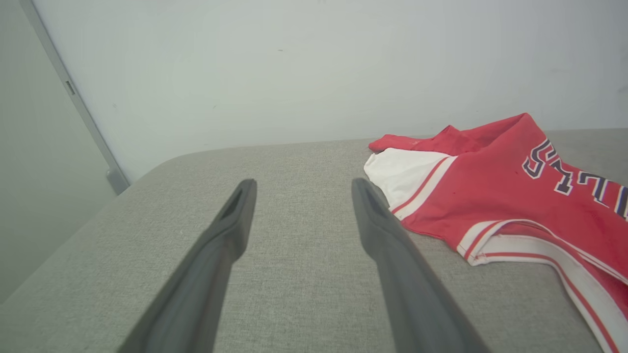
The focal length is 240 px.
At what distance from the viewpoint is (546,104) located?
585 millimetres

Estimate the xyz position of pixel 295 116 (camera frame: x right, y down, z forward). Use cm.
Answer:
(-4.7, -14.5, 66.1)

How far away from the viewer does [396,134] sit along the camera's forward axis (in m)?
0.66

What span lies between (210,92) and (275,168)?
1.289 feet

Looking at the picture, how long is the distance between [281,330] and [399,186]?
187mm

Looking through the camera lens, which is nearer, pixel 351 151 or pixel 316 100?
pixel 351 151

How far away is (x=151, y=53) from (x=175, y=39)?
0.08 metres

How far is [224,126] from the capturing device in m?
0.70

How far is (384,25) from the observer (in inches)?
20.90

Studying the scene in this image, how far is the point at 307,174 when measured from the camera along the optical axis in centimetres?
36.1

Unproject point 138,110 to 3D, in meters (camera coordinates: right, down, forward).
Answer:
(-0.512, -0.173, 0.690)

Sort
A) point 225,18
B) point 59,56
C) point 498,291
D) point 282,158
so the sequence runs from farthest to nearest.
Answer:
point 59,56 → point 225,18 → point 282,158 → point 498,291

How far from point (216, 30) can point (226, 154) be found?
0.32 meters

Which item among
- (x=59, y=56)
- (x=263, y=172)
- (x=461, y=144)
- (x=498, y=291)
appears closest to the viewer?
(x=498, y=291)

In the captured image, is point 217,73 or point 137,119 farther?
point 137,119

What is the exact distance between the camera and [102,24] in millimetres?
571

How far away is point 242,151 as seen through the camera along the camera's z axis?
19.01 inches

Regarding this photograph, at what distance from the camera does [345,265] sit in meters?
0.22

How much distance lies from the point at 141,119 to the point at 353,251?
766 mm

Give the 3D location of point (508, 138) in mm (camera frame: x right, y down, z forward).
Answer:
(224, -34, 264)

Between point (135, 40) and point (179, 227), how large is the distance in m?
0.57

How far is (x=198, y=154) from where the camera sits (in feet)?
1.66

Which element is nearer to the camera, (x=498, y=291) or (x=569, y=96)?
(x=498, y=291)
